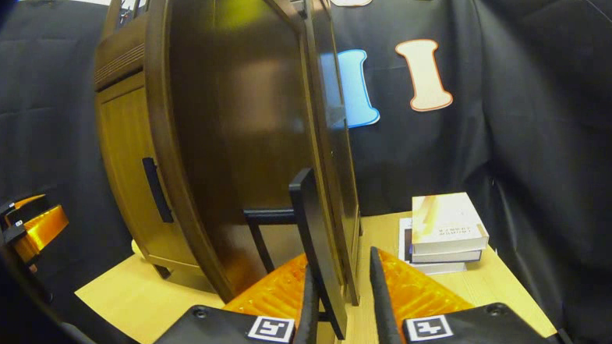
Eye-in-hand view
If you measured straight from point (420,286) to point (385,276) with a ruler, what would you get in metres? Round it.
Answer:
0.02m
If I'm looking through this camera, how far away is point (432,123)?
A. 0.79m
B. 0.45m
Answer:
A
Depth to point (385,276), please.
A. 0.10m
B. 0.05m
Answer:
A
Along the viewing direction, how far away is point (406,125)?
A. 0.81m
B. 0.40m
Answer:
A
